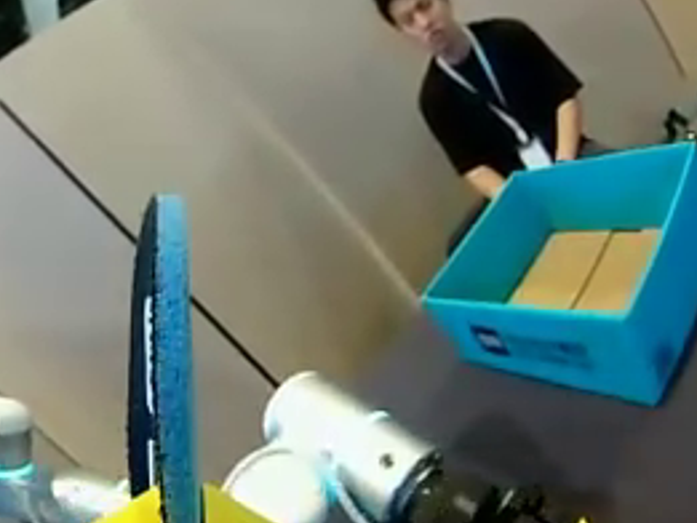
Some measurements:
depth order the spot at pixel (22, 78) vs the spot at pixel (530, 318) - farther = spot at pixel (22, 78)
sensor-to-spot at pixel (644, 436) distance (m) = 0.55
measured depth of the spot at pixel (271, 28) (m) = 1.85
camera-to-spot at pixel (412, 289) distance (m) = 2.24
